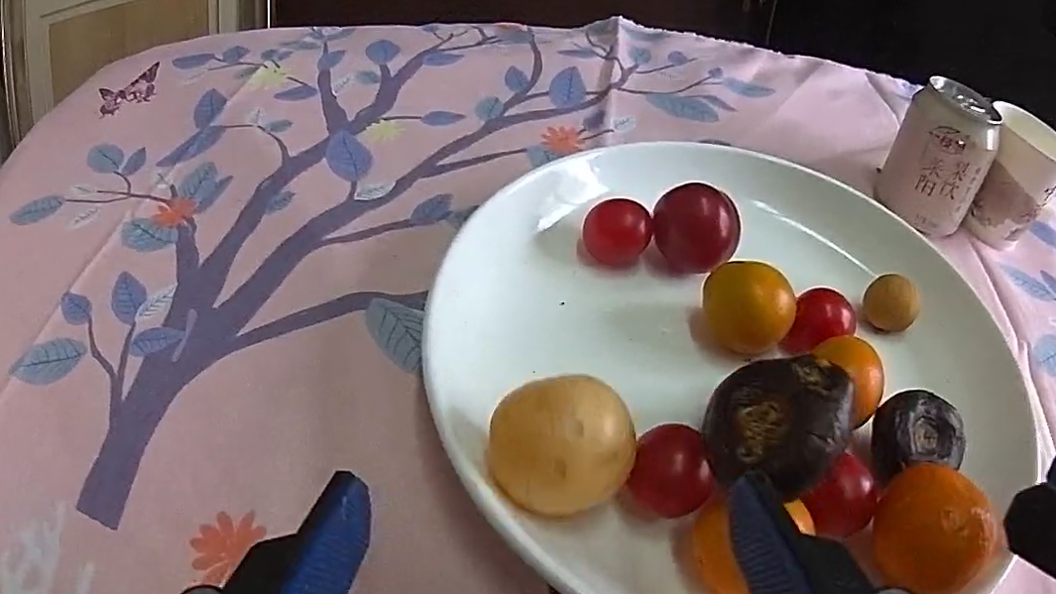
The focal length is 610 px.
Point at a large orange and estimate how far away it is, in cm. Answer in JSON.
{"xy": [939, 532], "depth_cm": 15.3}
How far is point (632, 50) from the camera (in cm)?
46.0
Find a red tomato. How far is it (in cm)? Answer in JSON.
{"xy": [668, 478], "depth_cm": 17.7}
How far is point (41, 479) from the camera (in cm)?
17.6
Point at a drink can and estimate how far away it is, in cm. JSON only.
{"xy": [939, 160], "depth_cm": 30.1}
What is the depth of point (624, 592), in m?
0.163
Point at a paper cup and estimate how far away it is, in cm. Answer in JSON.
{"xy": [1038, 160], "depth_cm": 27.7}
